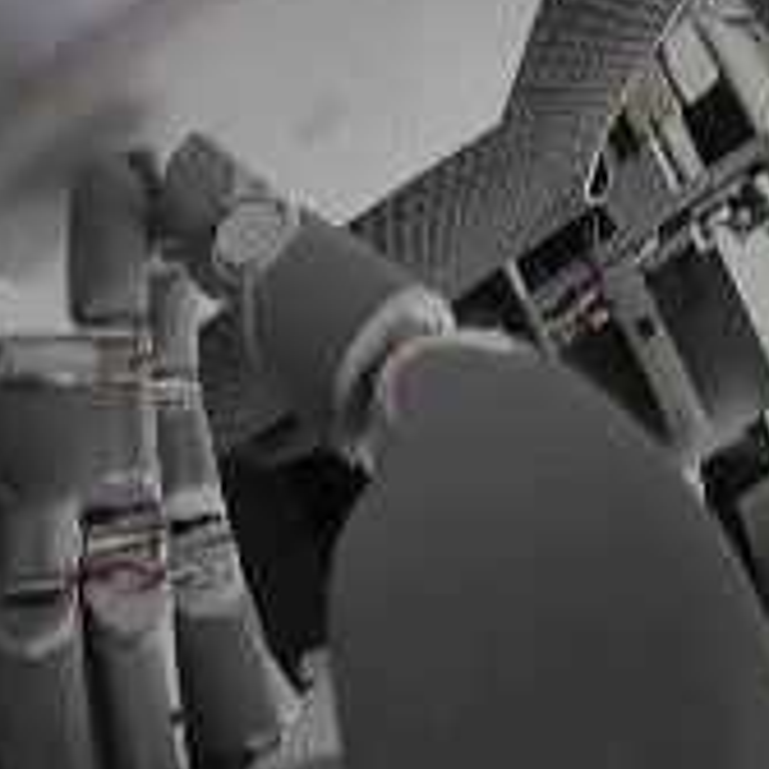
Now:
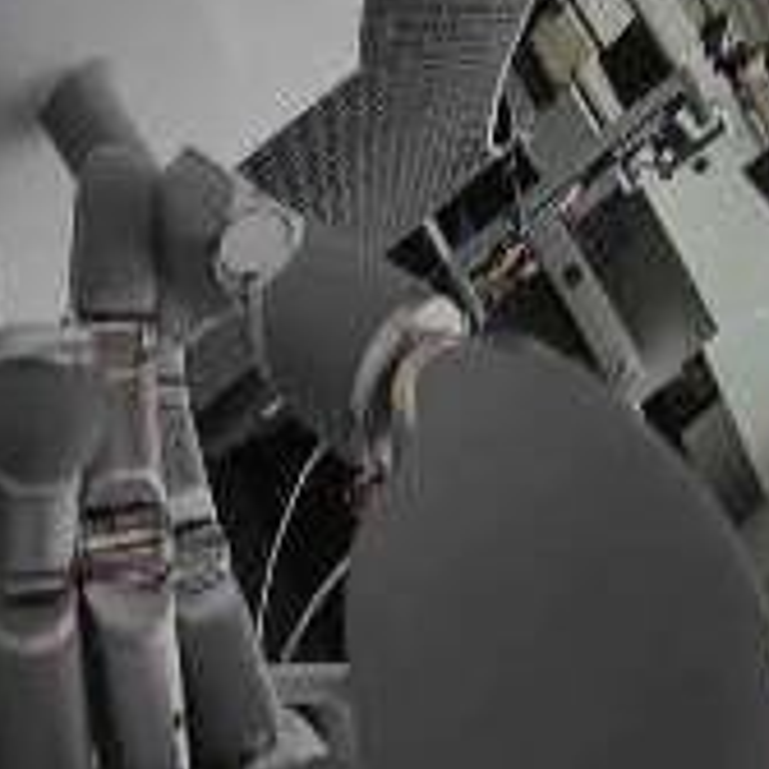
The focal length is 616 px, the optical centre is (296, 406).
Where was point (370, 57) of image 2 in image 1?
[504, 115]
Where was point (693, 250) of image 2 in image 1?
[764, 316]
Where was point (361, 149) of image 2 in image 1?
[478, 192]
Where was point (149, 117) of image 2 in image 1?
[338, 151]
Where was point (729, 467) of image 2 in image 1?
out of view
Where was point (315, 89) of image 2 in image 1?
[459, 139]
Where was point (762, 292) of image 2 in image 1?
out of view
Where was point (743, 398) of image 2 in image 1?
out of view
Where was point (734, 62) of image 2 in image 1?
out of view
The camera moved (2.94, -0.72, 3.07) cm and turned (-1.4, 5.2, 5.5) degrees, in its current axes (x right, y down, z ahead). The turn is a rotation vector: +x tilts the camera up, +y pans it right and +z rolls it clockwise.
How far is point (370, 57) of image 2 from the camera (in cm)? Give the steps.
Match in image 1: (504, 115)
Lens distortion: too large to triangulate
Depth by eye ≈ 22.9 cm
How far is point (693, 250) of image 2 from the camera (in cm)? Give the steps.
Match in image 1: (764, 316)
Lens distortion: too large to triangulate
Depth by eye ≈ 291.2 cm
